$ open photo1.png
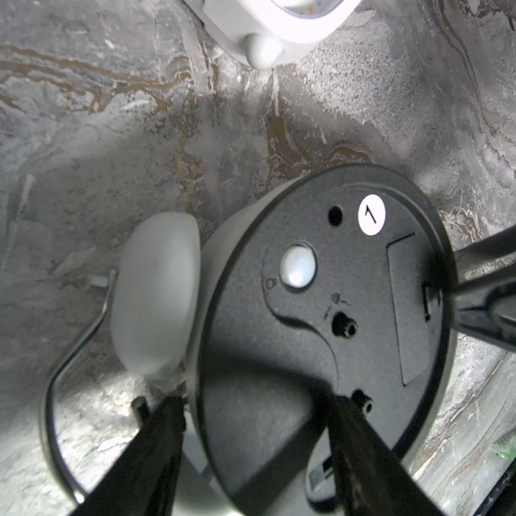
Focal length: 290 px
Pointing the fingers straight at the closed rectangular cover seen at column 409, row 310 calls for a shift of 5.9 centimeters to the right and 1.7 centimeters up.
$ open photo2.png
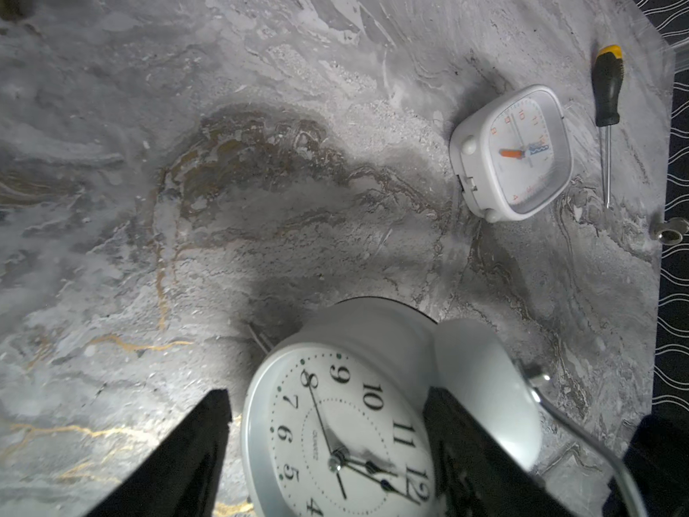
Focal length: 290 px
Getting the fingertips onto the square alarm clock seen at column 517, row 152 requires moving 15.6 centimeters to the right, 4.4 centimeters up and 18.4 centimeters forward.
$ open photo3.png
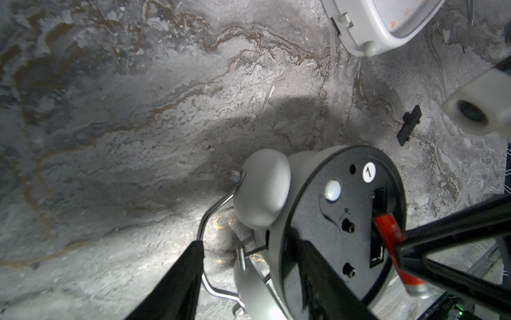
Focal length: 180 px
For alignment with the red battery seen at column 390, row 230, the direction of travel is right.
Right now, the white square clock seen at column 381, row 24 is 17.6 centimeters from the gripper tips.
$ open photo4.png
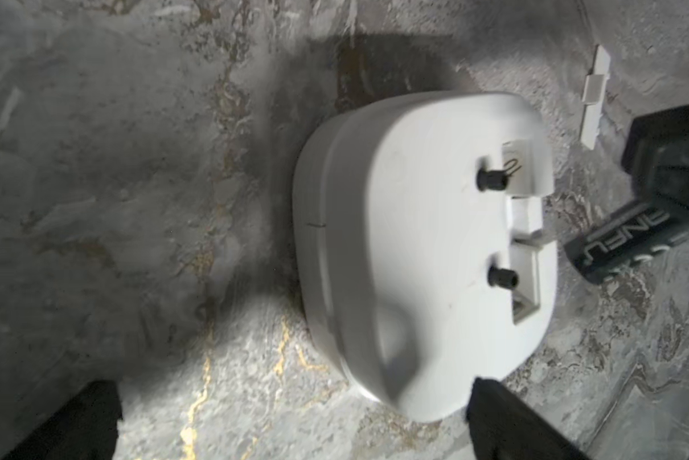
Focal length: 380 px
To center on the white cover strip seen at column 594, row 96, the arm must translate right.
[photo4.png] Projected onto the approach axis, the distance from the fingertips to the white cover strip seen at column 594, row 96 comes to 15.9 centimeters.
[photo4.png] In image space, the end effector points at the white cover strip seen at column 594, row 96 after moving up.
